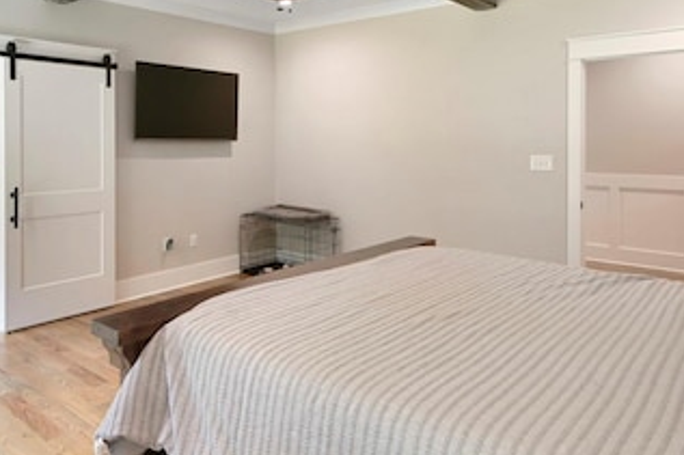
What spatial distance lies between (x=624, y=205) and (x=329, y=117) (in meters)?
3.17

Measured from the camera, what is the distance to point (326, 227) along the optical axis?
5.37m

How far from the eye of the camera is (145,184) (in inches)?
182

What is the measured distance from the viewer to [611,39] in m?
3.77

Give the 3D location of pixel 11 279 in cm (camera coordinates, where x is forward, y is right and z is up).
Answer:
(377, -233, -35)

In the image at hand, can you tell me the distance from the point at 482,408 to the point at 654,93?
540 centimetres

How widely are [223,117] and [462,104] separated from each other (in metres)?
2.14

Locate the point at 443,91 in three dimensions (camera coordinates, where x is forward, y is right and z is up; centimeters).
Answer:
(453, 80, 114)

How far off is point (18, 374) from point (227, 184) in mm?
2572

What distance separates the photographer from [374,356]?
1.61m

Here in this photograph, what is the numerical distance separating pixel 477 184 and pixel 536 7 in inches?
54.9

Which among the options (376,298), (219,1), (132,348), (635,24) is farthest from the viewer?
(219,1)

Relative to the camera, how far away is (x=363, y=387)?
1429 millimetres

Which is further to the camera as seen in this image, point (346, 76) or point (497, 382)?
point (346, 76)

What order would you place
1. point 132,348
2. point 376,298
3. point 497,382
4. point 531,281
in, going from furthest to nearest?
point 531,281, point 376,298, point 132,348, point 497,382

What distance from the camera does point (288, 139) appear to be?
5.59 meters

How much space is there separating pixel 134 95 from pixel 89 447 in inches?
111

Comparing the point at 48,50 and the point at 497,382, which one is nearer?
the point at 497,382

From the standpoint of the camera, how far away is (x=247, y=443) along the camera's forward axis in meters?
1.57

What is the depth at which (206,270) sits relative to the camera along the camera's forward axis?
525 centimetres

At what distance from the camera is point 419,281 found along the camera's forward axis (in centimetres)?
239

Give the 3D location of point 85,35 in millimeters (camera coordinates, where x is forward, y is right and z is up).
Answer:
(3951, -2014, 1496)

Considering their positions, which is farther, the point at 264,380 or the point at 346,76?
the point at 346,76
